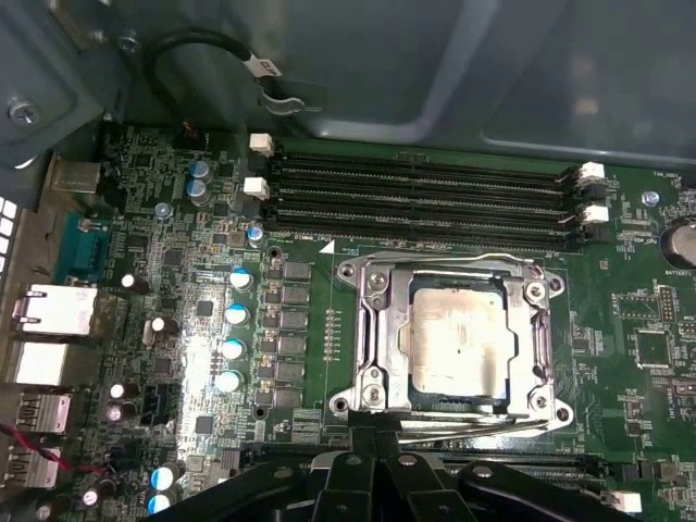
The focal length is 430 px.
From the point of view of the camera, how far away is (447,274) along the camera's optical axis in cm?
18.8

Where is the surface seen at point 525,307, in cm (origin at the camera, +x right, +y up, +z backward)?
(7.8, -1.7, -18.7)

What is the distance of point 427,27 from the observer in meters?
0.141

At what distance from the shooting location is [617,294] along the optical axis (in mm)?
198

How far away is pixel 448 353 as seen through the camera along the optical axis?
17.8 cm

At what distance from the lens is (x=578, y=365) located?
18.9 cm

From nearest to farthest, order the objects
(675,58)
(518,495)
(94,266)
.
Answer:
(518,495), (675,58), (94,266)

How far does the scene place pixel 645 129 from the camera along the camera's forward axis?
18.7 cm

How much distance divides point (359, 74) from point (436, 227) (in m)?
0.073

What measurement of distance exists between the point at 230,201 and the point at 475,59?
0.380 ft

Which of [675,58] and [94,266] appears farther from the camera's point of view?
[94,266]

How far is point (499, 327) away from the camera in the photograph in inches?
7.18

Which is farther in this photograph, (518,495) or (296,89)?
(296,89)

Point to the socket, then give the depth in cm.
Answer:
(375,327), 18.2 cm

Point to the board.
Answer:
(197, 273)

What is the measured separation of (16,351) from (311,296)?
107 mm

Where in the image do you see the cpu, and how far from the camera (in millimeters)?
(457,338), 179 millimeters

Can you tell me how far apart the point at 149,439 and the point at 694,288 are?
25.2 centimetres

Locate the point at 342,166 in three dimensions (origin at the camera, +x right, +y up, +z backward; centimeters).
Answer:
(-0.2, 4.6, -19.7)

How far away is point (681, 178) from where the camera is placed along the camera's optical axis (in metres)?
0.215
